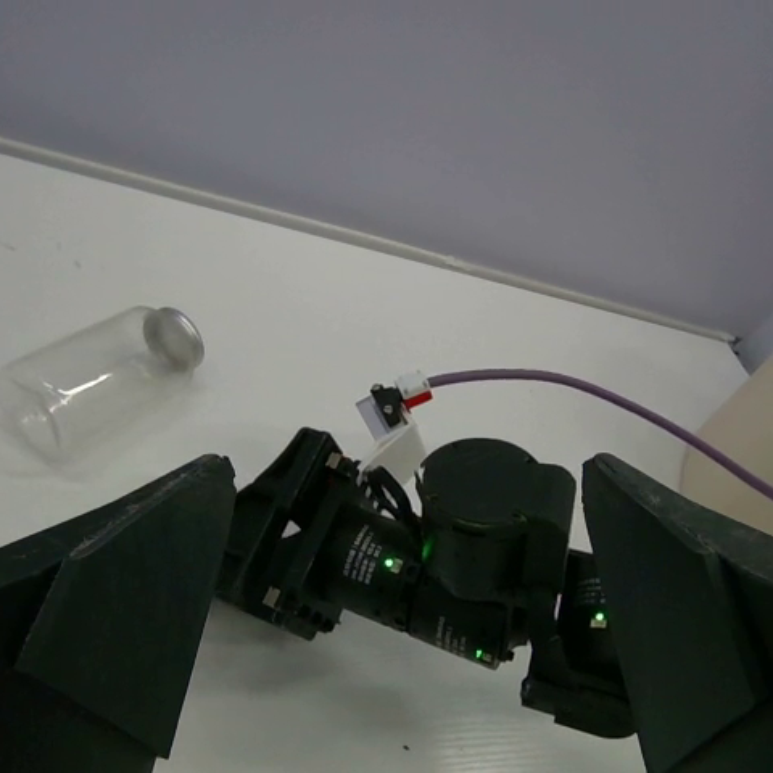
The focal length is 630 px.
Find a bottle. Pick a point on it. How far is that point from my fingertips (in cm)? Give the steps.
Where the fingertips would meet: pixel (408, 464), depth: about 14.9 cm
Bottle: pixel (79, 387), depth: about 42.6 cm
Ahead = object depth - fingertip depth = 42.6 - 14.9 = 27.7 cm
Right of the fingertips: about -23.5 cm
Down from the fingertips: about -2.2 cm
Total distance = sqrt(ahead^2 + right^2 + down^2) = sqrt(27.7^2 + (-23.5)^2 + (-2.2)^2) = 36.4 cm
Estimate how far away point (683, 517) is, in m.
0.10
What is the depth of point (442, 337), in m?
0.70
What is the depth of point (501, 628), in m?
0.32
